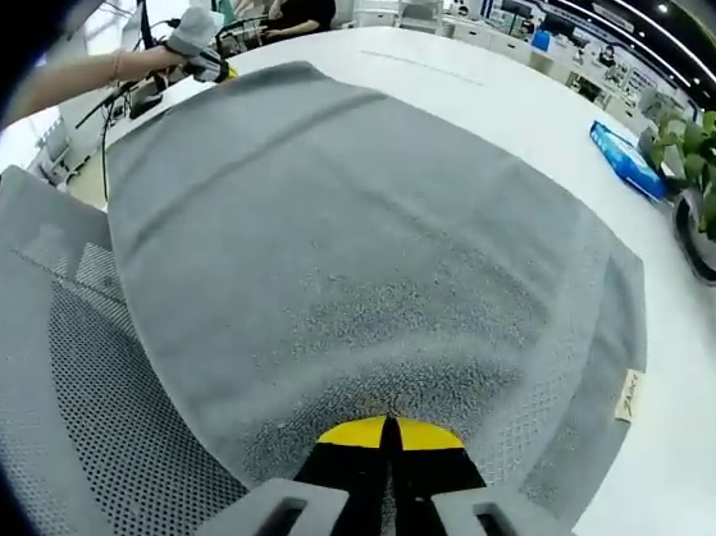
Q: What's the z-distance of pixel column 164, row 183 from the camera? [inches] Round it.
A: It's 9in away.
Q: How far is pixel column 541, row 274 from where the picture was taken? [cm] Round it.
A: 15cm.
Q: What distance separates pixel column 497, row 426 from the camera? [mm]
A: 105mm from the camera.
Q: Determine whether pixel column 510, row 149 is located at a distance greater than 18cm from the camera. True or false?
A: true
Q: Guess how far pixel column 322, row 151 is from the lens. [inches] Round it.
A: Around 9in.
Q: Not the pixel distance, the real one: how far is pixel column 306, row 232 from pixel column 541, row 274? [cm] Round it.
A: My estimate is 16cm.
